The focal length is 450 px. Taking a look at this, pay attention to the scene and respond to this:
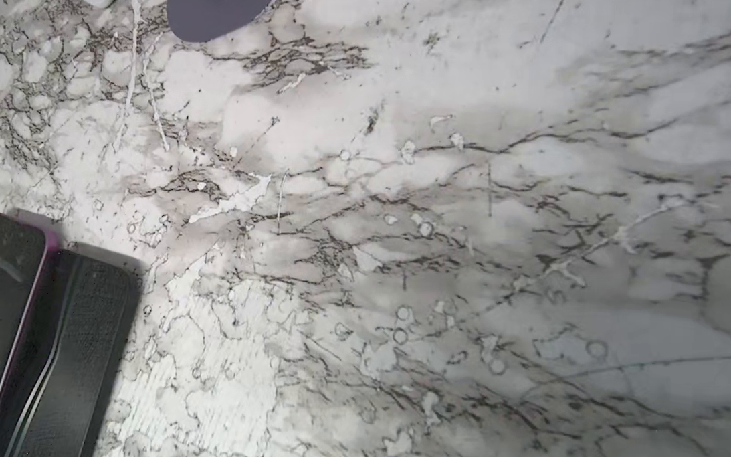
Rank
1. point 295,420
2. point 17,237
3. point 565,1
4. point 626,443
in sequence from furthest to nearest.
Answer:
point 17,237 → point 565,1 → point 295,420 → point 626,443

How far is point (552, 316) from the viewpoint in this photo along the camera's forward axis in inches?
6.77

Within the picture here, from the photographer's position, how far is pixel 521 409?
0.17 meters

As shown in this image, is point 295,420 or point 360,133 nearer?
point 295,420

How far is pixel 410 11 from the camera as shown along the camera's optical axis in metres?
0.22

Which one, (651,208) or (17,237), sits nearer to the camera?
(651,208)

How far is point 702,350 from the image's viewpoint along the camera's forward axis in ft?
0.53

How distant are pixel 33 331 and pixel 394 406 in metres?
0.20

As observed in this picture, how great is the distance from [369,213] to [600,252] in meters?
0.08

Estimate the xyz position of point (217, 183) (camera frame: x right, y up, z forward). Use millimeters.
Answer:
(-76, 22, 219)

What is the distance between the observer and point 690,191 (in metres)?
0.17

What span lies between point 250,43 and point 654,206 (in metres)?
0.19

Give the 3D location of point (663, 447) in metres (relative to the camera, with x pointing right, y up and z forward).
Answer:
(0.082, -0.060, 0.157)

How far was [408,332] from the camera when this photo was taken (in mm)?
180

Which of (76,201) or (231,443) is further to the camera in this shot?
(76,201)

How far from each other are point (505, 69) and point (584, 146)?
0.04 meters

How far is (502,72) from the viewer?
0.20m

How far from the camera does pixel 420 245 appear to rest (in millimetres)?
188

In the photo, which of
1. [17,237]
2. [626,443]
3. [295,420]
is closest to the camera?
[626,443]

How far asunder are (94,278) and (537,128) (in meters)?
0.21

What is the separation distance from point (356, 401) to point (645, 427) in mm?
86

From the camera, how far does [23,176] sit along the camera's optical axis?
0.850 ft

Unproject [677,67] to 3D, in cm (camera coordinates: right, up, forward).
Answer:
(10.0, 5.1, 18.6)
